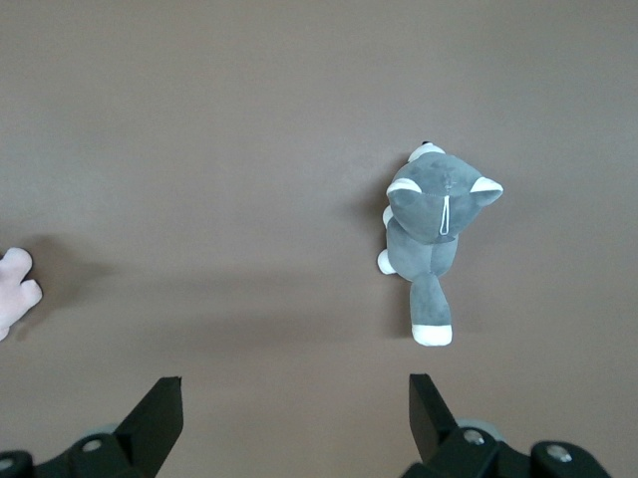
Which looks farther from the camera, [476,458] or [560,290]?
[560,290]

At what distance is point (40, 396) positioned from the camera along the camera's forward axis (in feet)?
2.059

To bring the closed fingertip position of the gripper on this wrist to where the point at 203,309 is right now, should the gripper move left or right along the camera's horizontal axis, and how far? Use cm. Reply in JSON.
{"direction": "left", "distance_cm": 17.8}

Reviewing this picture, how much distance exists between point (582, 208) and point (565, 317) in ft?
0.588

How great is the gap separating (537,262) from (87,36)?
0.792 metres

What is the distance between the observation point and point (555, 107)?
603mm

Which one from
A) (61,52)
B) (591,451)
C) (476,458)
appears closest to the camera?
(476,458)

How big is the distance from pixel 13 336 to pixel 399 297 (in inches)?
24.71

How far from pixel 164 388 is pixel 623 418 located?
31.14 inches

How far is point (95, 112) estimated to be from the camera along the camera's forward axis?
0.594 metres

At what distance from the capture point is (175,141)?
1.966 ft

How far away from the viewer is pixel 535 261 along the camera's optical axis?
62.1 cm

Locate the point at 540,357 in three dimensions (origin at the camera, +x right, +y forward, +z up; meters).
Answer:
(0.363, 0.633, -0.193)

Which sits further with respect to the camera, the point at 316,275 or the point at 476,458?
the point at 316,275

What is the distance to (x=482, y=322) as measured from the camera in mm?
628

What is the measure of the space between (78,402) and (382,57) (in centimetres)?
74.2

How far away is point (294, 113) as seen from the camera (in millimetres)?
599

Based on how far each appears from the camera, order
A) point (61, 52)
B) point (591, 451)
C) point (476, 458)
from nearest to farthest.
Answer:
point (476, 458)
point (61, 52)
point (591, 451)

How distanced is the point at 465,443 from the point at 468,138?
58.0cm

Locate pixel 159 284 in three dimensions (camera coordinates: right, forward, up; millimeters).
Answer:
(-259, 616, -70)

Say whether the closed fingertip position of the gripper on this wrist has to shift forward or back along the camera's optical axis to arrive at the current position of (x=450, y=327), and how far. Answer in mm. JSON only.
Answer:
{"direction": "forward", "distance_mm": 355}

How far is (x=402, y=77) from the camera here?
0.597 meters

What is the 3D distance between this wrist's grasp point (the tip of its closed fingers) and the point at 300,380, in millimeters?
498

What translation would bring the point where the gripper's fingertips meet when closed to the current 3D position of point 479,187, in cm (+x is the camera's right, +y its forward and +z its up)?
(20.0, 29.4, 12.3)

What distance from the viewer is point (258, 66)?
593 mm

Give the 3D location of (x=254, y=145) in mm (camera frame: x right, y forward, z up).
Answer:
(-104, 602, 148)
